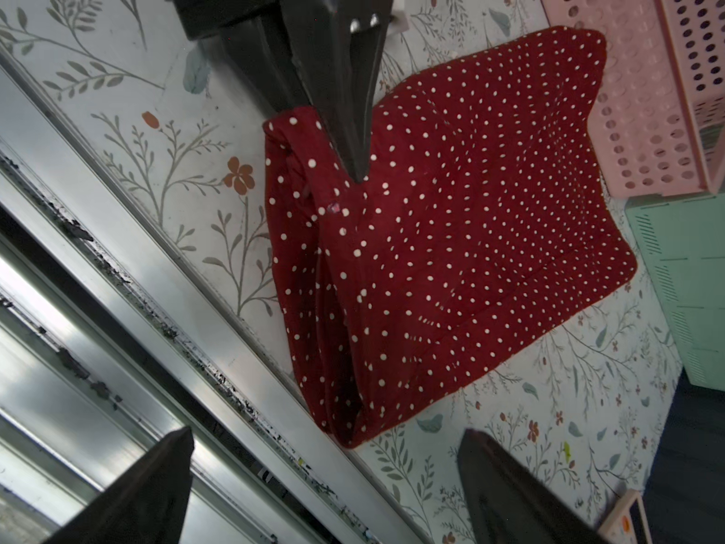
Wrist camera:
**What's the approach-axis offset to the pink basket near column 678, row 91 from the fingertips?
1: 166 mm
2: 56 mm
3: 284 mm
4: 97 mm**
3

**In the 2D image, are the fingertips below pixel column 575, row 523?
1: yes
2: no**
2

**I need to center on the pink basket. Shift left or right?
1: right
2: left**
1

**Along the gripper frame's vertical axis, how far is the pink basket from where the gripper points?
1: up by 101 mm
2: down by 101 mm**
1

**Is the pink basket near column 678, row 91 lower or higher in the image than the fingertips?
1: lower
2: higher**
2

